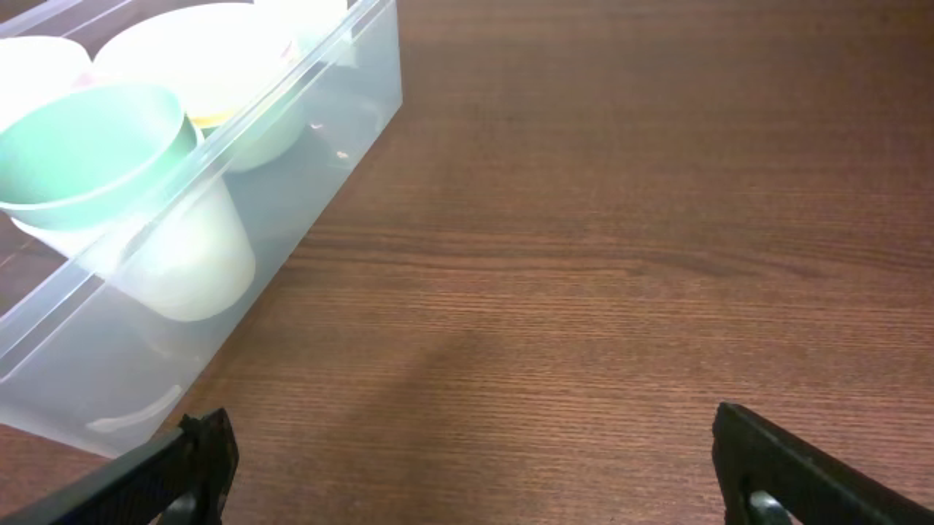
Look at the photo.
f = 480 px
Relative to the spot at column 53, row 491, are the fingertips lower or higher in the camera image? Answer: Higher.
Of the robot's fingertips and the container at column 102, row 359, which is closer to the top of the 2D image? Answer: The container at column 102, row 359.
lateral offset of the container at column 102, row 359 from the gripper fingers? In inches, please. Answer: Left 5.4 inches.
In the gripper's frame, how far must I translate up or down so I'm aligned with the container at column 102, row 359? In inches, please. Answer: Down 1.5 inches.
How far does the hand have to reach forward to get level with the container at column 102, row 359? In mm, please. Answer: 74 millimetres.
